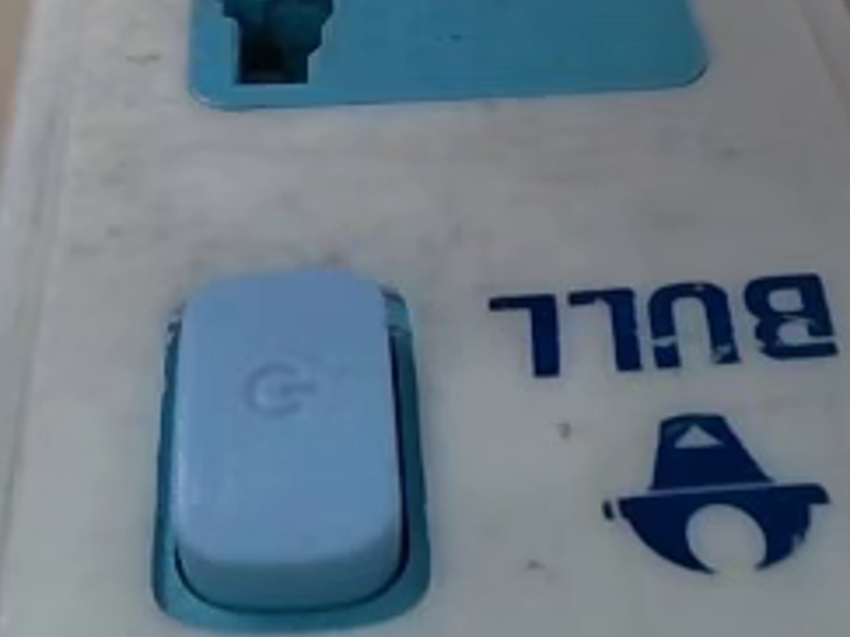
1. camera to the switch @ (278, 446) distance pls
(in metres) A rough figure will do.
0.06
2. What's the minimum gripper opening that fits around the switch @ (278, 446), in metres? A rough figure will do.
0.01
